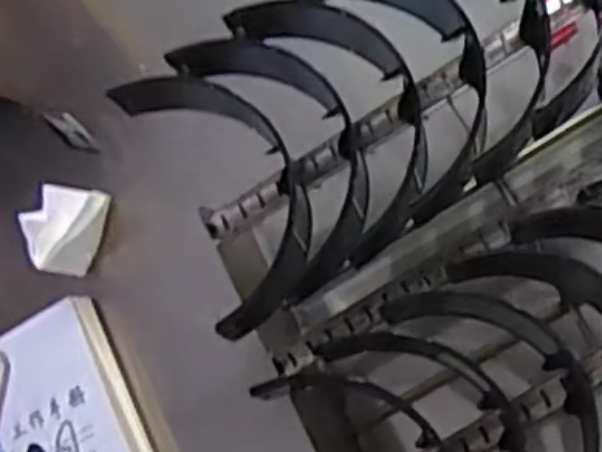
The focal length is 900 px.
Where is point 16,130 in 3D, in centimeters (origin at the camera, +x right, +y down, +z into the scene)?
(-17.4, -6.0, 65.3)

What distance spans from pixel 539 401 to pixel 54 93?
15.15 inches

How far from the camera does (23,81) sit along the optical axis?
65.9cm

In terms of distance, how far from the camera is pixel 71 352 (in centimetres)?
59.7

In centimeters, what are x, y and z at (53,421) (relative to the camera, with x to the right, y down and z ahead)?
(-14.3, 12.1, 59.9)

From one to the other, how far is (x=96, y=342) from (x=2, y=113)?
0.164m

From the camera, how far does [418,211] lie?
44.2 centimetres

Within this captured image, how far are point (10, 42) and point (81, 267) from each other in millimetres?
167

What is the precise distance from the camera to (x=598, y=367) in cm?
42.7

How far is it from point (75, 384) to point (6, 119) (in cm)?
18.2

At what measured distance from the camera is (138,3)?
746 mm

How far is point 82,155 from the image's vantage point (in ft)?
2.098

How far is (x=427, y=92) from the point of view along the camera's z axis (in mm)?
494

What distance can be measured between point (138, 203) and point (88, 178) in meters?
0.034

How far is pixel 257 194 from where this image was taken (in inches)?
20.63

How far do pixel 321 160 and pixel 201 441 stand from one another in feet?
0.670

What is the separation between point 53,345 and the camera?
0.605 meters

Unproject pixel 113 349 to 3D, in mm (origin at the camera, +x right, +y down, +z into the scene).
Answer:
(-110, 78, 607)
